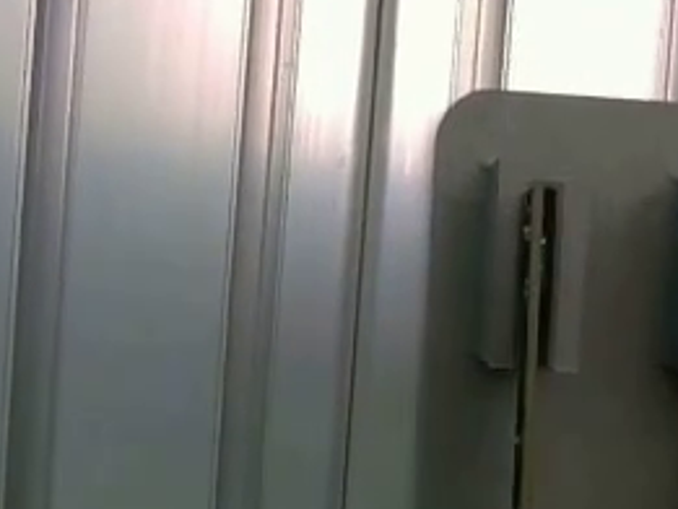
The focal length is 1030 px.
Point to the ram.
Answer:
(531, 411)

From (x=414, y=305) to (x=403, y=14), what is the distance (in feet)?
0.184

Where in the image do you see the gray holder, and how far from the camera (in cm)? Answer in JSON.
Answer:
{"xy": [627, 486], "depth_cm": 18.7}

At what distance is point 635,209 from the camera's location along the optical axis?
7.44 inches

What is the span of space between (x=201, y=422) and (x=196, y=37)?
0.073m

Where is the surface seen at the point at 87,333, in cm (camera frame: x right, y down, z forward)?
(-4.7, 1.5, 19.9)

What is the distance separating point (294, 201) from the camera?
0.651 ft

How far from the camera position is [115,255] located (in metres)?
0.200

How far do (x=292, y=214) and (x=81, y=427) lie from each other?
0.057m

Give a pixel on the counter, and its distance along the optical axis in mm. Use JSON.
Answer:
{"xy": [16, 307], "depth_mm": 201}

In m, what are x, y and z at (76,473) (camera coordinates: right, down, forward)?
(-0.049, 0.042, 0.199)

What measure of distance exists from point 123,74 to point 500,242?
80 millimetres

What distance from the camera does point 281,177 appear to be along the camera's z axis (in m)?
0.200

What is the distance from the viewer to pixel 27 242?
0.201 m

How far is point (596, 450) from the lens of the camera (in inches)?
7.40

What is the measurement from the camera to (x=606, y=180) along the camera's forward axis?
18.9 centimetres

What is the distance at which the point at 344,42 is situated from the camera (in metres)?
0.199
